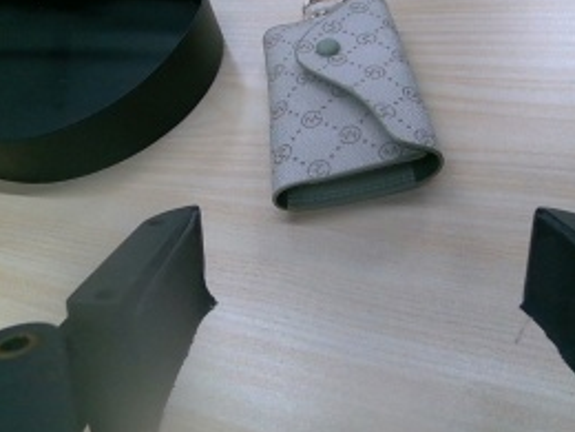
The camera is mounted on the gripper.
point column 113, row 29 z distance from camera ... 11.8 in.
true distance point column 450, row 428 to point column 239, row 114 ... 6.4 in.
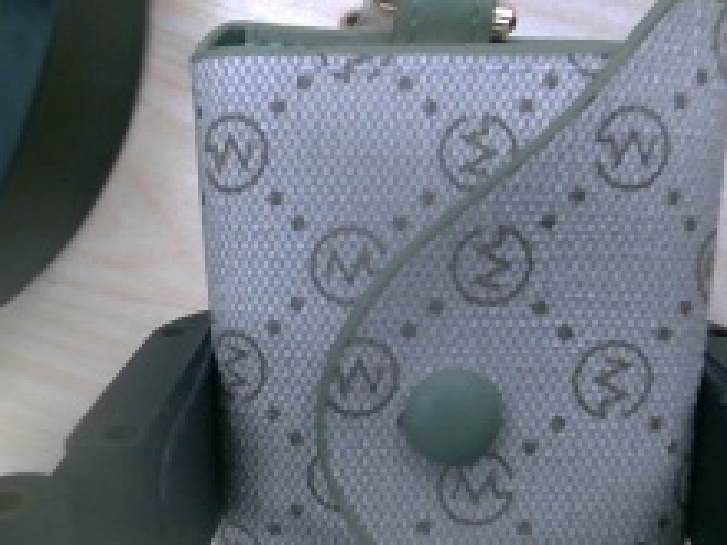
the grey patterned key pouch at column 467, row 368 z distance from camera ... 3.0 in.
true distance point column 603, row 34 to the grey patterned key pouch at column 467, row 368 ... 3.3 in.
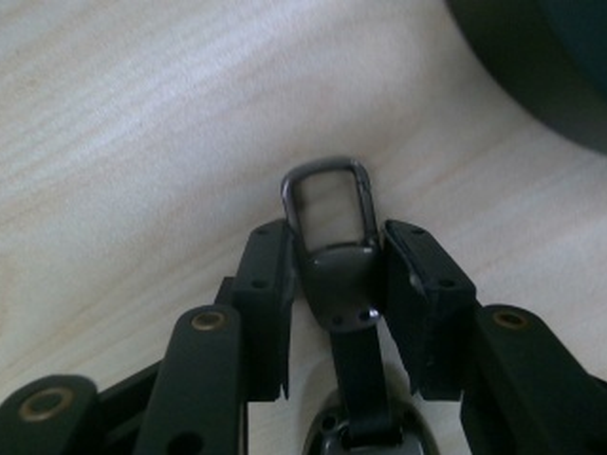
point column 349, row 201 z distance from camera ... 4.0 in.
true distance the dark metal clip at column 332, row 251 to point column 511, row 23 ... 2.2 in.
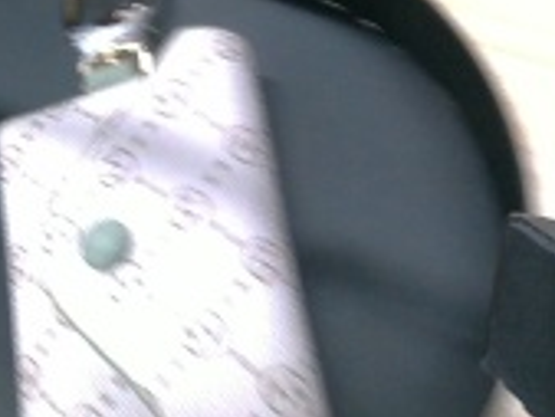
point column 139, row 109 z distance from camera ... 6.1 in.
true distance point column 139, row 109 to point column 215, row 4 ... 1.6 in.
